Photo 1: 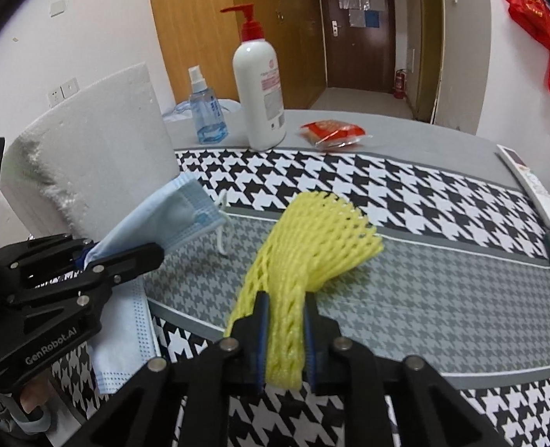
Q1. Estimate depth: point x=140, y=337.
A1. 4.5 in

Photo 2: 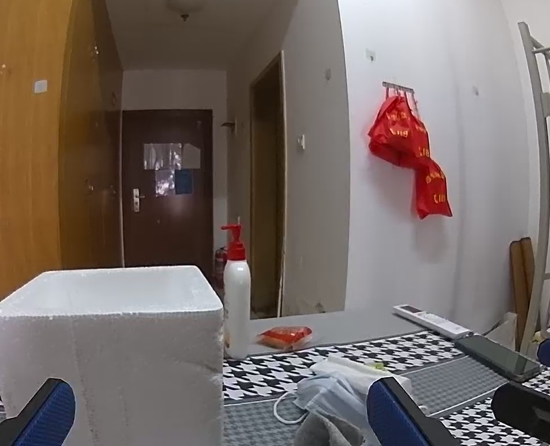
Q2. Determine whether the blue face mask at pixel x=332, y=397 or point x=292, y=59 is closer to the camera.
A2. the blue face mask at pixel x=332, y=397

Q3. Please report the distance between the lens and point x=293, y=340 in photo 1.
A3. 3.9 in

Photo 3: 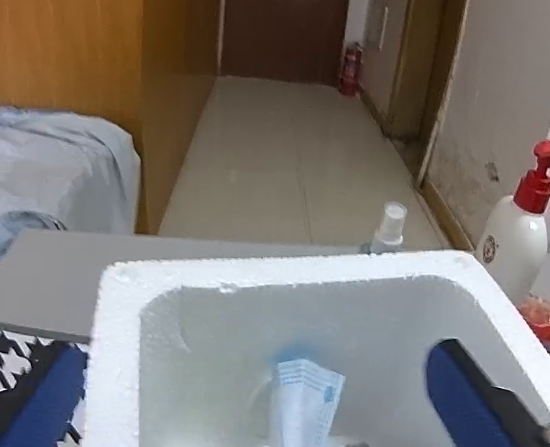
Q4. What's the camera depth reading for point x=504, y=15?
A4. 56.2 in

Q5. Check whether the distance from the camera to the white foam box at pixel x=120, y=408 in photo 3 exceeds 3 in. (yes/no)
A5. yes

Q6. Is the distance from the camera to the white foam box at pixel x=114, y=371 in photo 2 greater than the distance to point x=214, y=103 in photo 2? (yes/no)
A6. no

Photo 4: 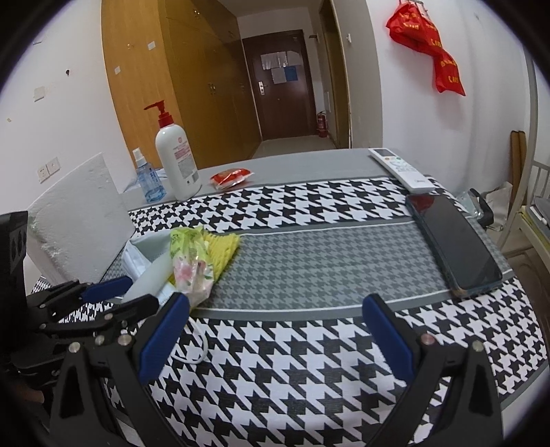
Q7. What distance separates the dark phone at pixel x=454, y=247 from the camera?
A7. 6.4 in

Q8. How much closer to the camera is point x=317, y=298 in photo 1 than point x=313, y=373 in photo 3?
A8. 1.9 in

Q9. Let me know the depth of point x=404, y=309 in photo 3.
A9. 7.9 in

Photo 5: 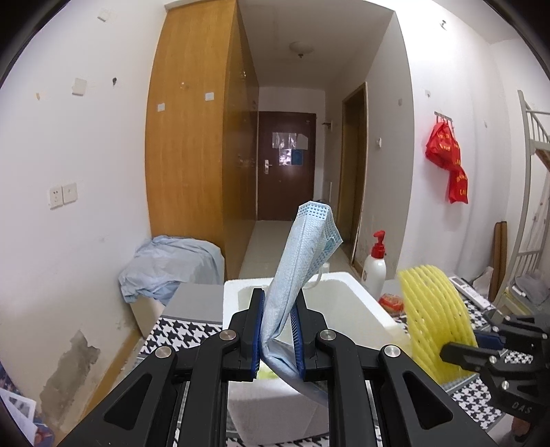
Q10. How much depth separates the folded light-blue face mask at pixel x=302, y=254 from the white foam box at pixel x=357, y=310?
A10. 5.5 in

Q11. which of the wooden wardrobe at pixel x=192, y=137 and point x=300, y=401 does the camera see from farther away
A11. the wooden wardrobe at pixel x=192, y=137

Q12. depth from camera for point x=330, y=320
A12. 11.3 in

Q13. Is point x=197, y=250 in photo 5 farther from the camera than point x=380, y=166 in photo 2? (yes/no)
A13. no

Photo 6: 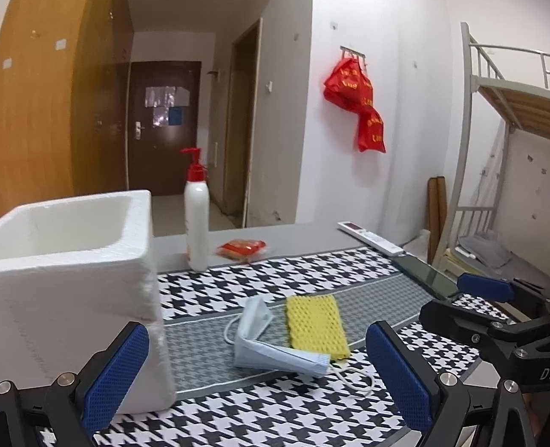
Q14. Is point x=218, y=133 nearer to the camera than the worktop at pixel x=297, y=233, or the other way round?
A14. the worktop at pixel x=297, y=233

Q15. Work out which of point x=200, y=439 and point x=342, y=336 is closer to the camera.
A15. point x=200, y=439

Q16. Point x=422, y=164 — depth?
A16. 77.4 in

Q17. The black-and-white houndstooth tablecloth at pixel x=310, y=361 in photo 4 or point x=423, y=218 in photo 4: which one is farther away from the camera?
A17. point x=423, y=218 in photo 4

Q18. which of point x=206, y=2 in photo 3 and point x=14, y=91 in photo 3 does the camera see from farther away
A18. point x=206, y=2 in photo 3

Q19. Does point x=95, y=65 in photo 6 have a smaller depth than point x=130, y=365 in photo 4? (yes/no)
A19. no

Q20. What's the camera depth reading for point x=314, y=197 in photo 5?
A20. 153.3 in

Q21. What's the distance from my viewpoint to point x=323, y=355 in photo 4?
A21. 5.2 in

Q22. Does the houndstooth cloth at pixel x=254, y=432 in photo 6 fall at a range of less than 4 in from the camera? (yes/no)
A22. no

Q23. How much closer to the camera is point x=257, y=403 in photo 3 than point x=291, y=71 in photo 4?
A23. 101.2 in

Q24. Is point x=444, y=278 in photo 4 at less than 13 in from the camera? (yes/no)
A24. yes

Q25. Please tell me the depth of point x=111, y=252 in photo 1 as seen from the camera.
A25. 4.9 in

